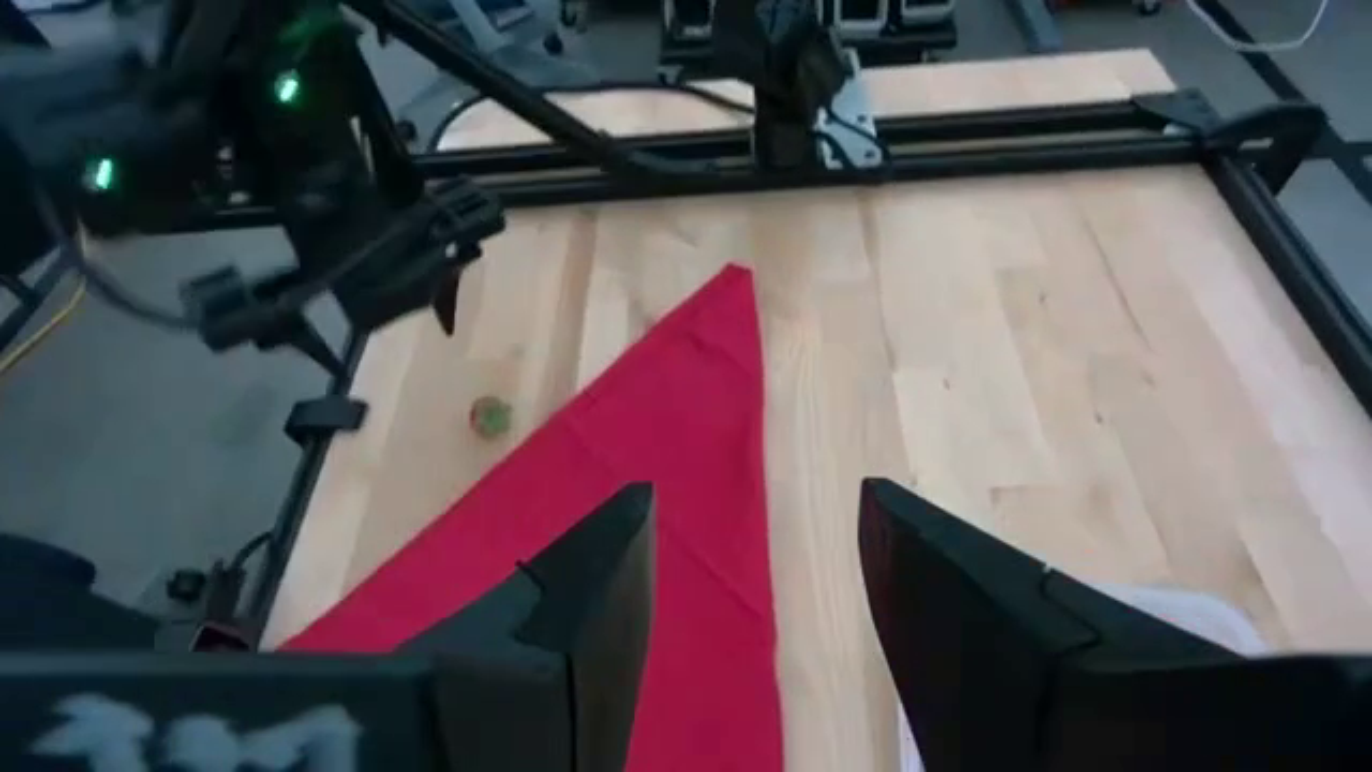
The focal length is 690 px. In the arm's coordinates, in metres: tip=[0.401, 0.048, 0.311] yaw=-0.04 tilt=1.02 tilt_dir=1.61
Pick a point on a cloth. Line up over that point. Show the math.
Cloth: pixel (659, 427)
Spot straight below the gripper: below the image
Offset right in the image ~ -0.069 m
Offset up in the image ~ 0.227 m
Image right, in the arm's axes = (cos(yaw), sin(yaw)) = (cos(-0.04), sin(-0.04)) = (0.999, -0.040)
Image up, in the arm's axes = (-sin(yaw), cos(yaw)) = (0.040, 0.999)
Move = offset right * image right + offset up * image up = -0.069 * (0.999, -0.040) + 0.227 * (0.040, 0.999) = (-0.060, 0.230) m
New position = tip + move = (0.401, 0.048) + (-0.060, 0.230) = (0.341, 0.278) m
Length of the move = sqrt((-0.060)**2 + 0.230**2) = 0.238 m
Already lined up (within 0.02 m)? 0.238 >= 0.02, so no
